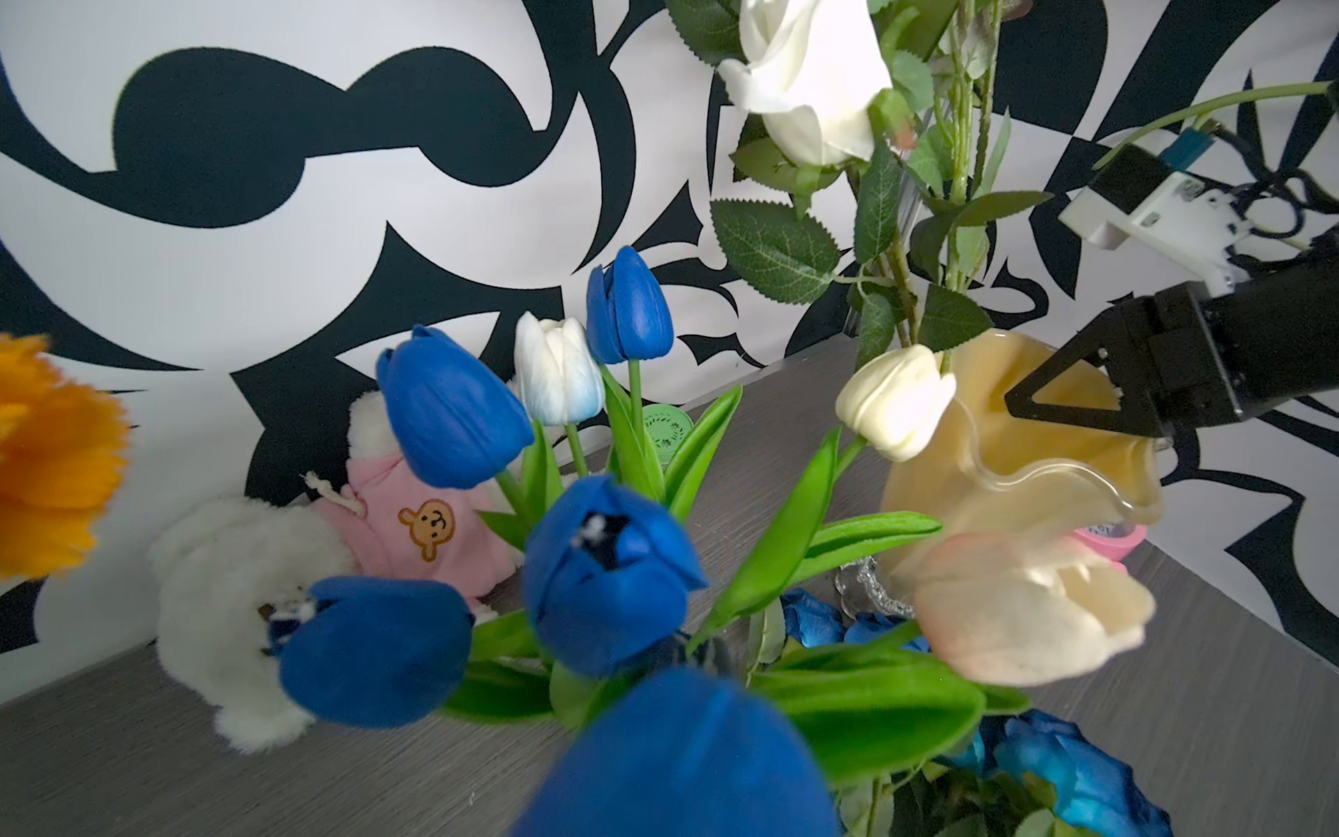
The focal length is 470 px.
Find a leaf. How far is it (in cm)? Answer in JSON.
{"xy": [783, 254], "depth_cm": 18.4}
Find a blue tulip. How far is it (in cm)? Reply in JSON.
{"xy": [457, 416], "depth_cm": 12.0}
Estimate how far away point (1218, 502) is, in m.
0.484
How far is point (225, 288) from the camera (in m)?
0.282
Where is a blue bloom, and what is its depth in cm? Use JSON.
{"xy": [630, 329], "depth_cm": 17.7}
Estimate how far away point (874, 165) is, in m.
0.174
